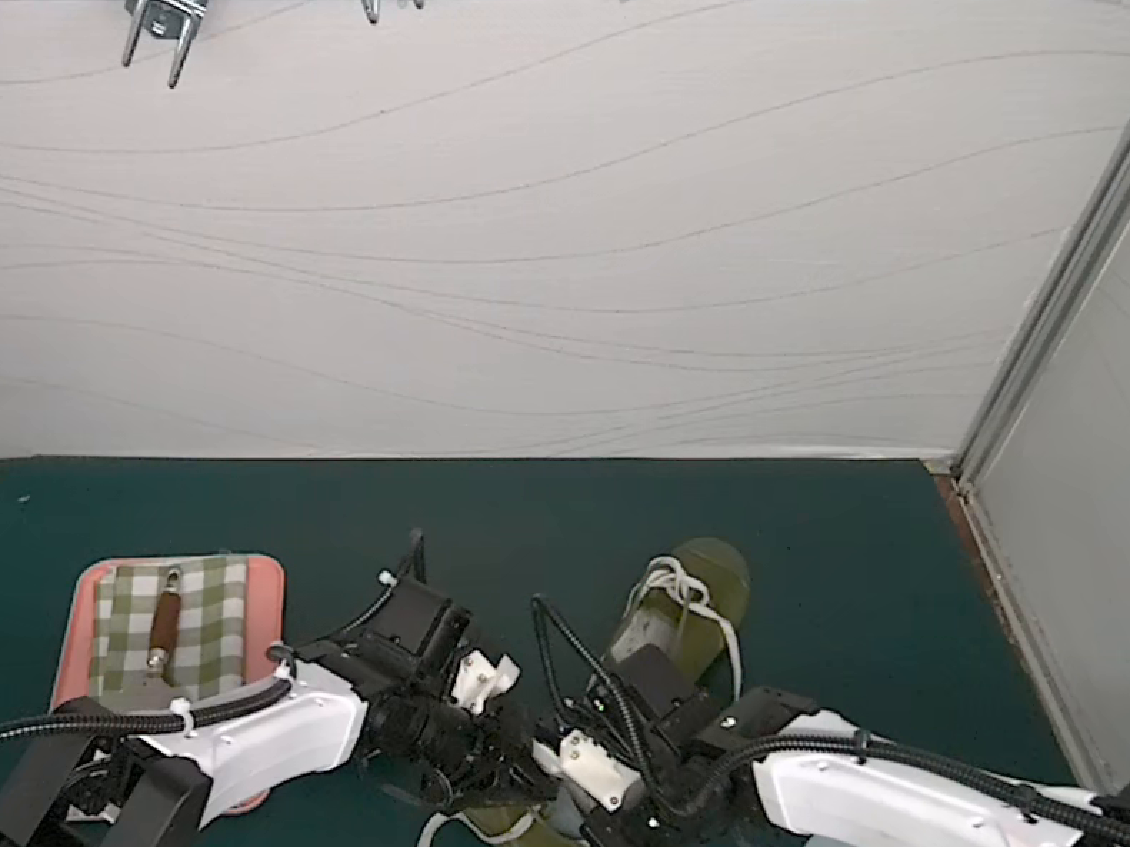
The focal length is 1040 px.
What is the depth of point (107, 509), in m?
1.213
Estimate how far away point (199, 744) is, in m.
0.549
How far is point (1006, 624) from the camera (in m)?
1.106
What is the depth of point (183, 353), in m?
1.139
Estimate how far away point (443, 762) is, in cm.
80.0
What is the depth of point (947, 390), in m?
1.197
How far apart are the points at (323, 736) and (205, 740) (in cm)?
10.7
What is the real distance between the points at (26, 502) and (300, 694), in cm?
69.3
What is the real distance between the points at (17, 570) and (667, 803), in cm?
76.0
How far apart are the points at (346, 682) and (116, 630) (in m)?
0.473
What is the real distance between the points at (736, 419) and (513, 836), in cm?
60.1
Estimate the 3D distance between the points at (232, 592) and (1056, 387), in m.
0.908
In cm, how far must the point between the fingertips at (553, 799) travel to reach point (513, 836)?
4.7
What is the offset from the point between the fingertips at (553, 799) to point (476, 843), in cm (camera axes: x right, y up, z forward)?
-6.4, -4.4, 2.8
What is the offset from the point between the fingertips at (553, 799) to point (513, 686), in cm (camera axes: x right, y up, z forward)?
-3.2, 9.3, 1.6
